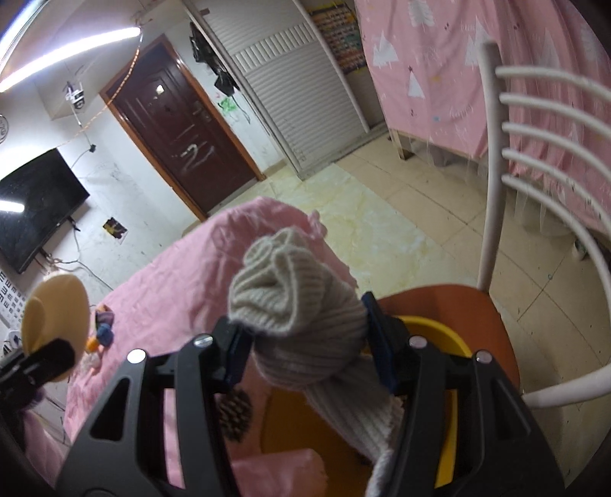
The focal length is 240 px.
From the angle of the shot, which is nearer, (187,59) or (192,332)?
(192,332)

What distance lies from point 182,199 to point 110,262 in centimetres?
123.7

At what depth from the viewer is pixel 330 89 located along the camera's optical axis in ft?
5.343

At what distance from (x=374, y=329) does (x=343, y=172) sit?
181.5 cm

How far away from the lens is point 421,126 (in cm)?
108.2

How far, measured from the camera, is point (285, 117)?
1.669 metres

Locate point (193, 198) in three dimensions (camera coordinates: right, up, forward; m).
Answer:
(-1.326, 0.484, 2.425)

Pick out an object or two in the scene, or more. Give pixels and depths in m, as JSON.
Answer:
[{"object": "yellow bin", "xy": [439, 333], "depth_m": 0.190}, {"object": "orange chair seat", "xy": [485, 310], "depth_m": 0.346}, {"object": "knotted beige sock", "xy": [302, 317], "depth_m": 0.071}]

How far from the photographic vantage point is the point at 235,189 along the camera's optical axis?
8.317 ft

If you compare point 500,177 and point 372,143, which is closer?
point 500,177

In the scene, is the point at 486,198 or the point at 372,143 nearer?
the point at 486,198

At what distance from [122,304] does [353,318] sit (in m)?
0.445

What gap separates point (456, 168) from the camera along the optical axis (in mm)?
1165

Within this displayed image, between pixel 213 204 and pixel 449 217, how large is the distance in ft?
7.841

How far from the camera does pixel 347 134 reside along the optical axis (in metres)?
1.897

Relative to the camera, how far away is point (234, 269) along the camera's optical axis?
0.774ft

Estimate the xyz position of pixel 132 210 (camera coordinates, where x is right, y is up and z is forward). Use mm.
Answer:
(-1716, 292, 1790)

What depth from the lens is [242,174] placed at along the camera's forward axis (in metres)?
2.458
